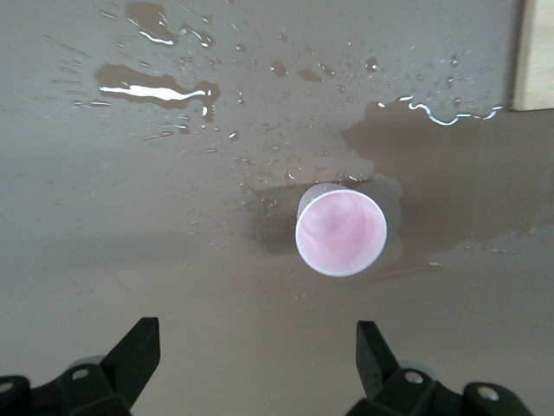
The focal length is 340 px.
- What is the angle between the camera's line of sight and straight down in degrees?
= 16
